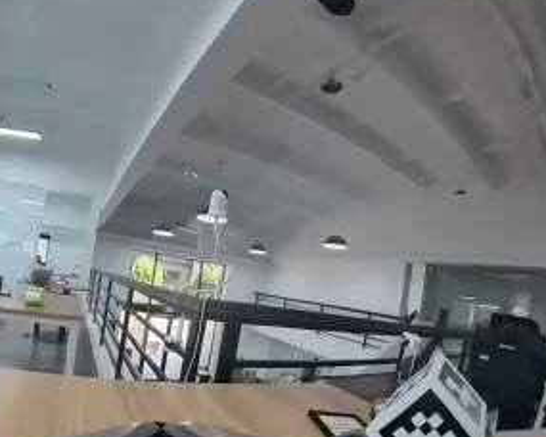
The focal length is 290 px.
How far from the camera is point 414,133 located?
457.4cm

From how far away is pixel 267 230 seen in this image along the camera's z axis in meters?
6.796

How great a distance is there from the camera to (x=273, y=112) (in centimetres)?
431.1

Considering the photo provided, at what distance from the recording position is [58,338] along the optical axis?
9.376 ft

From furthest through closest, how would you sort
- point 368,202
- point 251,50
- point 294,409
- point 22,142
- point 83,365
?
point 368,202, point 22,142, point 83,365, point 251,50, point 294,409

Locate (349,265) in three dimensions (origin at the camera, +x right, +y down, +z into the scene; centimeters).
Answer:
(165.2, 95.6, 641.9)

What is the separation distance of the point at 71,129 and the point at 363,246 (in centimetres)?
616.6

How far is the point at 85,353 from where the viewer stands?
2507 mm

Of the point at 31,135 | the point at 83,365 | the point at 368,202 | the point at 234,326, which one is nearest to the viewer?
the point at 234,326

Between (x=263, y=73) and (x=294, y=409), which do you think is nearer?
(x=294, y=409)

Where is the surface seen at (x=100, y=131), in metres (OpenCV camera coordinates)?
(-2.953, -1.729, 4.615)

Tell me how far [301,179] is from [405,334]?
4.805m

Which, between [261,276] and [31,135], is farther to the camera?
[261,276]

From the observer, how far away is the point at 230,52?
4.388 feet

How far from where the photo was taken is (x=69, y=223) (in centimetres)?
428.1

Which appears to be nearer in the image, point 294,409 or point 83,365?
point 294,409

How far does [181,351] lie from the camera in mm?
1018

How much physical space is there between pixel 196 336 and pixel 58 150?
494.4 cm

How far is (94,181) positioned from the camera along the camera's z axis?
14.870 feet

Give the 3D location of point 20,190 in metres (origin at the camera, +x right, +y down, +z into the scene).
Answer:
(-4.064, -0.689, 3.635)

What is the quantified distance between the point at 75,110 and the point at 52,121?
2.132 ft

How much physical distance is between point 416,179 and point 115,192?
554.0cm

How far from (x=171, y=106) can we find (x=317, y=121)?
2992 mm
